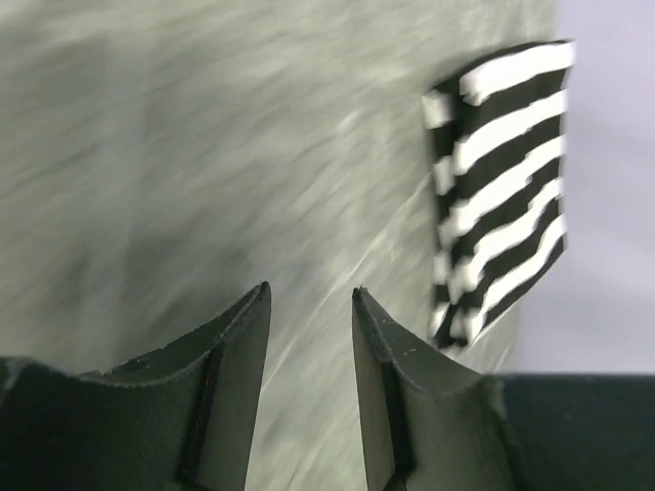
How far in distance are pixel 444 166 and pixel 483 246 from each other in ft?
0.20

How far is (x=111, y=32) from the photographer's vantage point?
0.341 ft

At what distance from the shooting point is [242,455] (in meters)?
0.10

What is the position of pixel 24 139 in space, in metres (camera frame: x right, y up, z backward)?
(-0.073, 0.026, -0.095)

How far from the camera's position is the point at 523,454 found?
0.096 feet

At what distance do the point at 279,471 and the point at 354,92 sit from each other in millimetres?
180

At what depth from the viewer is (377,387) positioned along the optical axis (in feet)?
0.24

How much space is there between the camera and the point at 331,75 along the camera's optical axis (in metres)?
0.17

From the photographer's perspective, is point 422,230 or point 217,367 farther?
point 422,230

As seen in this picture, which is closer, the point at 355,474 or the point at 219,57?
the point at 219,57

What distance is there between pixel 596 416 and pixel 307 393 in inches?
6.95

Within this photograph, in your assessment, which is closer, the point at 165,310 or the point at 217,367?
the point at 217,367

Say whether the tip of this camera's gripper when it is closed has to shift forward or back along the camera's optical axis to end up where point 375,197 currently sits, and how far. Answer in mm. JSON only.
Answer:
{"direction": "forward", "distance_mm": 54}

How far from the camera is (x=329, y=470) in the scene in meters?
0.22

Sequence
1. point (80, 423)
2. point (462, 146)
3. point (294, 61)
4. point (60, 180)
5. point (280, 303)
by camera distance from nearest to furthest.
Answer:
point (80, 423) < point (60, 180) < point (294, 61) < point (280, 303) < point (462, 146)

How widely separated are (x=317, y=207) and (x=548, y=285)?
0.39 metres

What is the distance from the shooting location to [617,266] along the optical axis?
0.41 m

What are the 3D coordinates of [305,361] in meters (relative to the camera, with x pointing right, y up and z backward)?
(-0.010, -0.054, -0.189)

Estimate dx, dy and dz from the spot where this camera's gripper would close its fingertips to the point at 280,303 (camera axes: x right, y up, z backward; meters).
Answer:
(-0.013, -0.006, -0.021)

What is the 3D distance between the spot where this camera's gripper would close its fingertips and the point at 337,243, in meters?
0.05

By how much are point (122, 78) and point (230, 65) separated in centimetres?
3.6

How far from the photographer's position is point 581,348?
0.46 m

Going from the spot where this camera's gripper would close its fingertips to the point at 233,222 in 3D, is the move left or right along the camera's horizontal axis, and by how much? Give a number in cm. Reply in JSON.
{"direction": "left", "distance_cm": 2.7}

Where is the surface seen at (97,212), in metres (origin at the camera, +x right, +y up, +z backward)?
(-0.064, 0.010, -0.111)

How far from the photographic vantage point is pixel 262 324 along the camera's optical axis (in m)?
0.13

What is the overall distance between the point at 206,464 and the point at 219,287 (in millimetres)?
77

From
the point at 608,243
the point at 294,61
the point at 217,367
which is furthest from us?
the point at 608,243
